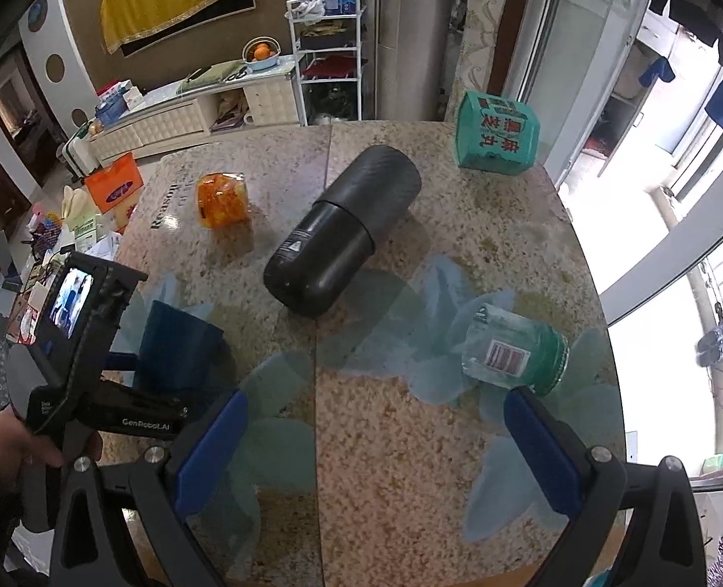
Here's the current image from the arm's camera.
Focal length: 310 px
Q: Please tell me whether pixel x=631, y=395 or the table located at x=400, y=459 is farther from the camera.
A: Pixel x=631, y=395.
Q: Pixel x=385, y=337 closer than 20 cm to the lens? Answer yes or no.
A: No.
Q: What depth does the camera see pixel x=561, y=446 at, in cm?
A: Around 6.9 cm.
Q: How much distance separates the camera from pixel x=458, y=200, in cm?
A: Around 34.9 cm.
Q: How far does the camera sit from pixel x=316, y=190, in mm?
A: Around 364 mm.
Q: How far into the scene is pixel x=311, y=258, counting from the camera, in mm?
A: Around 240 mm.
